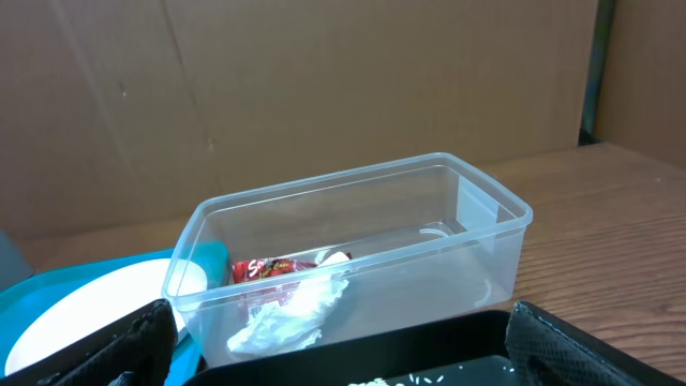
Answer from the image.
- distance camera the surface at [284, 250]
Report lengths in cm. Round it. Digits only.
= 46
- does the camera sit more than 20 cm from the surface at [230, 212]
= Yes
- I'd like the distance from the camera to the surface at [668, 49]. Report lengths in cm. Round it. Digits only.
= 50
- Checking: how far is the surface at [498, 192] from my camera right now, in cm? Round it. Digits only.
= 34
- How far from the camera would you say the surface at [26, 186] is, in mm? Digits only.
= 580
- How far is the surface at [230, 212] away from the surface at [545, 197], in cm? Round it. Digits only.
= 43
